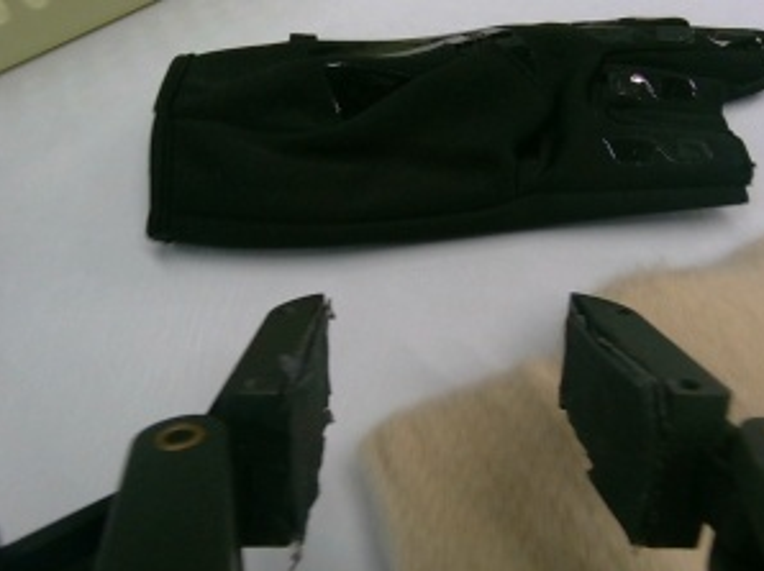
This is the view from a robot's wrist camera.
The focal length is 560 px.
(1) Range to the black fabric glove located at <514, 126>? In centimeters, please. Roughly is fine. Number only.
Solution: 17
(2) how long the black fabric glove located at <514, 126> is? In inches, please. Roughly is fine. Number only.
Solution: 7
